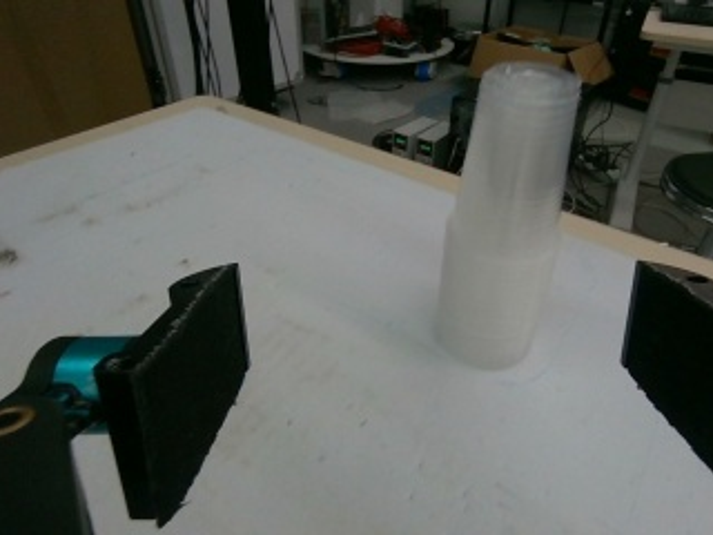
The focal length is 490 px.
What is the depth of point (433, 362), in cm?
32.9
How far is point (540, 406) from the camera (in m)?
0.302
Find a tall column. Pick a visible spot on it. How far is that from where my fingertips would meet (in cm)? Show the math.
Where the fingertips would meet: at (420, 295), depth ≈ 11.2 cm
Tall column: at (506, 212), depth ≈ 26.3 cm
Ahead = object depth − fingertip depth = 26.3 − 11.2 = 15.1 cm
Right of the fingertips ≈ 5.9 cm
Down from the fingertips ≈ -3.6 cm
Total distance = √(ahead² + right² + down²) = √(15.1² + 5.9² + (-3.6)²) = 16.6 cm
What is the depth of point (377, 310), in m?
0.368
